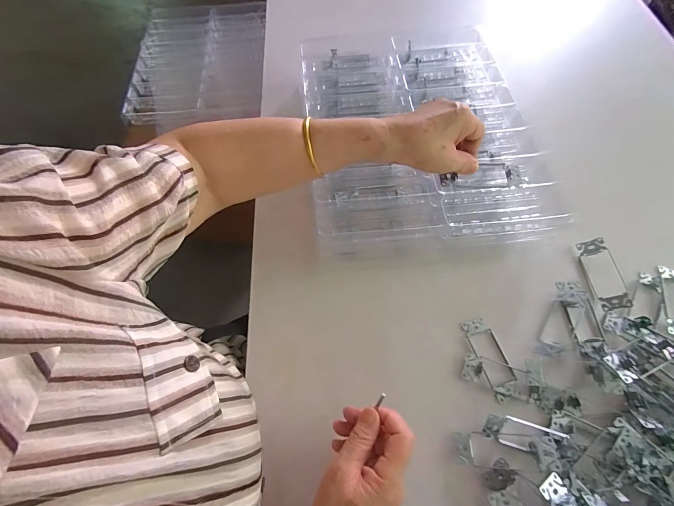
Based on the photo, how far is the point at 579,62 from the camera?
88.1cm

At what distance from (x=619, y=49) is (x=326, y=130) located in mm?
936

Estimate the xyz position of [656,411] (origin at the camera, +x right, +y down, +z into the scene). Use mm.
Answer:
(376, 187, 390)

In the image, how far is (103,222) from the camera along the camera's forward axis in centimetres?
23.4

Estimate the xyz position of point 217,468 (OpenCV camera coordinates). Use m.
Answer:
(-0.089, 0.159, 0.240)

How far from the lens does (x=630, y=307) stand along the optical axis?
1.488ft

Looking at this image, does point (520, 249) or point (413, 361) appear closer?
point (413, 361)

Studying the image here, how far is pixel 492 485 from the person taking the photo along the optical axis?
36.6 cm

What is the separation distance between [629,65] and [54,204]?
118.1 centimetres

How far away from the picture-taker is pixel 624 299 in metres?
0.448

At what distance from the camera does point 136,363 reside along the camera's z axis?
220mm

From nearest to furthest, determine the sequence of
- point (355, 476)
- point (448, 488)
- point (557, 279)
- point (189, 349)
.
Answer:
1. point (189, 349)
2. point (355, 476)
3. point (448, 488)
4. point (557, 279)

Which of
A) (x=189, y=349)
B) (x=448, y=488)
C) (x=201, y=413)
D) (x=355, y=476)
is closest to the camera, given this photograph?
(x=201, y=413)

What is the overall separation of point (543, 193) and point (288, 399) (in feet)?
1.470

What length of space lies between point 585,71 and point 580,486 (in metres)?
0.989

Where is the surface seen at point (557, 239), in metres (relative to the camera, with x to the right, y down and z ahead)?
(0.336, -0.021, 0.502)

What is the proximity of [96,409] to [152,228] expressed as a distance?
0.470 feet

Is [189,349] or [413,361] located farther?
[413,361]

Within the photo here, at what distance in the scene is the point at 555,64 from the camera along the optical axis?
0.906m

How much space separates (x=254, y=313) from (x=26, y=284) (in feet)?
0.971

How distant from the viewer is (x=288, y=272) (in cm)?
49.0

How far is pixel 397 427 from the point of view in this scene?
1.056 ft
